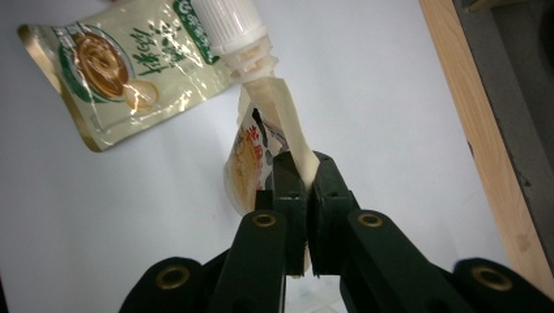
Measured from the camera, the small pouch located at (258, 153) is 0.12m away.
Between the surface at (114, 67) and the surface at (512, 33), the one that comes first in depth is the surface at (114, 67).
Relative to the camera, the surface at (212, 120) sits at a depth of 0.28m.
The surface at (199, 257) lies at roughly 0.26m from the camera.
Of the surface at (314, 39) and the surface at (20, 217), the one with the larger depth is the surface at (314, 39).
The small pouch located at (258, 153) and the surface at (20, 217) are 0.23m apart.
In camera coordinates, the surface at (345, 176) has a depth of 0.31m.
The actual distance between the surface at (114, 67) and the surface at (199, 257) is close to 0.18m.
